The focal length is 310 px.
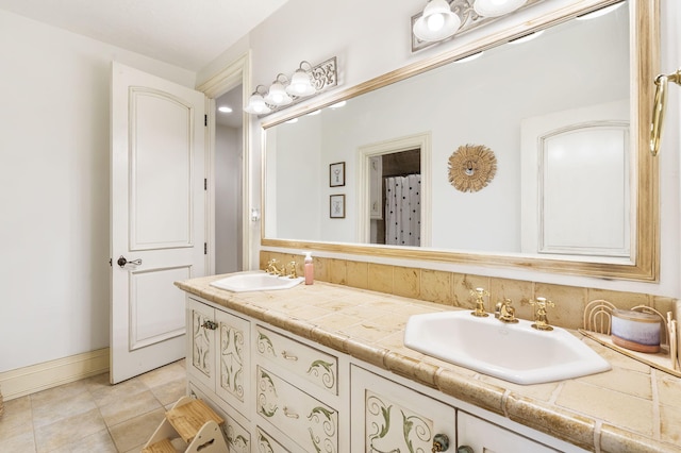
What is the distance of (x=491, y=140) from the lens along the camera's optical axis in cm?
116

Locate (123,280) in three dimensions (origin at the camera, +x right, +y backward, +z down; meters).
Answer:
(-1.54, -2.24, 0.38)

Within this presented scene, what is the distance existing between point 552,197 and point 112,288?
261 centimetres

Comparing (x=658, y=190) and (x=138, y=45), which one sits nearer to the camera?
(x=658, y=190)

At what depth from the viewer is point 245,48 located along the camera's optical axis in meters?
2.30

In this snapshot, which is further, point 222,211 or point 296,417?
point 222,211

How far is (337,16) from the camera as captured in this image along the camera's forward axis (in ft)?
5.30

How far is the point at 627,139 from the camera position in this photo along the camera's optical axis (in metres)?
0.88

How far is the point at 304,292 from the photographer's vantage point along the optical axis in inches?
57.7

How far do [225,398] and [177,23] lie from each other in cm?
235

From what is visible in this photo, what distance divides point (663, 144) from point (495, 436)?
85cm

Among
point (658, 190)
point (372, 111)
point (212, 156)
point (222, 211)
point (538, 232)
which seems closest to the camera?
point (658, 190)

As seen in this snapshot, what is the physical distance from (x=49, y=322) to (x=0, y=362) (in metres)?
0.31

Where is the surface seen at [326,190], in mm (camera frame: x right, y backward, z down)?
(-81, -1762, -200)

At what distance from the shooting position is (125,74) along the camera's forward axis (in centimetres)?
222

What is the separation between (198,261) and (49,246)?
38.0 inches

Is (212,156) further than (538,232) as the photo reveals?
Yes

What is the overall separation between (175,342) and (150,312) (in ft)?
1.17

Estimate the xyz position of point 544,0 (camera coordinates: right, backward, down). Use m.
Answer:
(0.65, -1.00, -0.72)

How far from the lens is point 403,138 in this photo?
1.41 meters

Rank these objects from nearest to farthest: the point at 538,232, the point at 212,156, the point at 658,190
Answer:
1. the point at 658,190
2. the point at 538,232
3. the point at 212,156

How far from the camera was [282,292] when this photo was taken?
1467 millimetres

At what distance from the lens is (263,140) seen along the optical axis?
2.13 meters
